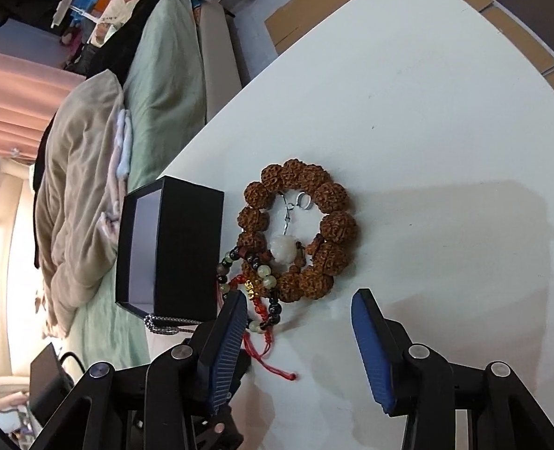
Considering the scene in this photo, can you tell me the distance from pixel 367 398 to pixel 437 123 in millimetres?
154

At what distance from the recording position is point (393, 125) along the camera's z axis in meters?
0.146

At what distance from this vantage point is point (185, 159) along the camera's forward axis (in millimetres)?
311

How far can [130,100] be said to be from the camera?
0.610 m

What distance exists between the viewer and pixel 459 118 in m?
0.119

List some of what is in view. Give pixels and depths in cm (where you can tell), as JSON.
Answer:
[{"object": "box", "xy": [181, 249], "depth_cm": 21.2}, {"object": "brown bracelet", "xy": [335, 225]}]

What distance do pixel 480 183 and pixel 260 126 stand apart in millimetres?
172

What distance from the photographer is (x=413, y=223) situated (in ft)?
0.435

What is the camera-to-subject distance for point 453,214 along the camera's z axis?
11.8cm

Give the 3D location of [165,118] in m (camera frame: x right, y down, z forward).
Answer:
(-0.236, -0.221, 0.542)

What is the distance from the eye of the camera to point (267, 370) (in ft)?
0.604

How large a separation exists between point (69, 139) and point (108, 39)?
69.3 centimetres

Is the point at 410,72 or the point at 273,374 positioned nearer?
the point at 410,72

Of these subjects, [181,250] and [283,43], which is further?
[283,43]

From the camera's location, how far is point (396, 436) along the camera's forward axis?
115 millimetres

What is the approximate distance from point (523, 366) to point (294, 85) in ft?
0.775

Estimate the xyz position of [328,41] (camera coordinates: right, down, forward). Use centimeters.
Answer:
(3.8, -14.4, 18.9)

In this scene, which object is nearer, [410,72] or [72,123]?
[410,72]
